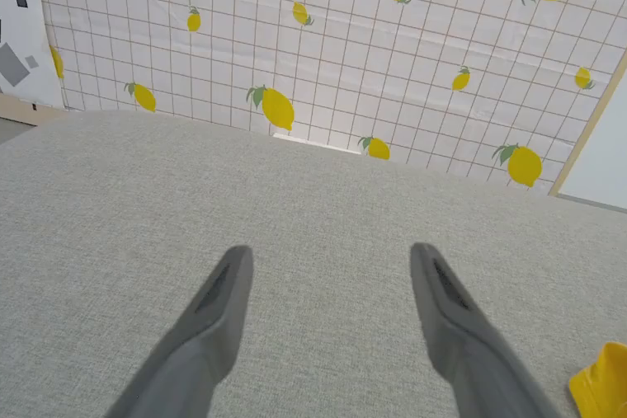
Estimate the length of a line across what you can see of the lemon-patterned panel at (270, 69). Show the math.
True span ≈ 125.8 cm
Edges: (63, 69), (616, 69)
Span in the image = 616 − 63 = 553 px
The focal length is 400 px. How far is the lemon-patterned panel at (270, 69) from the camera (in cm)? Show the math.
Distance = focal length × true span / span in the image = 400 × 125.8 / 553 = 91.0 cm
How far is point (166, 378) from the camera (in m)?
0.07
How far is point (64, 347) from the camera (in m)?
0.20
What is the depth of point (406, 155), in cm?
96.5
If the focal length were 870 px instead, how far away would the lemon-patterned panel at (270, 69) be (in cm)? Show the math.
Distance = focal length × true span / span in the image = 870 × 125.8 / 553 = 197.9 cm
